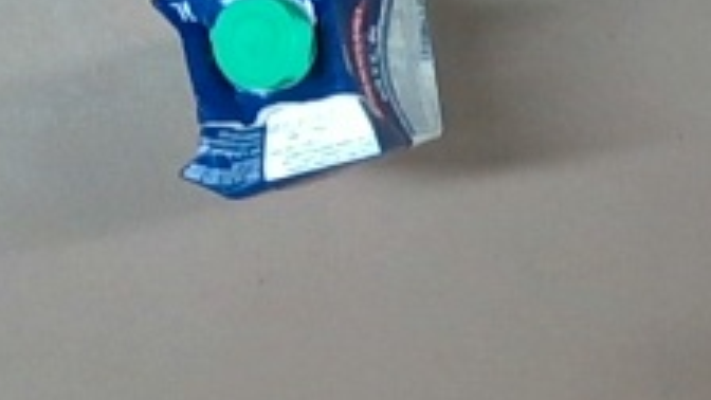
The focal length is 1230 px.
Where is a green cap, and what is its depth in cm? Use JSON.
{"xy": [268, 42], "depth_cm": 39.0}
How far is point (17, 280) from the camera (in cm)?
61.3
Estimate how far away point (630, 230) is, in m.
0.60
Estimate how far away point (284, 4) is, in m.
0.39
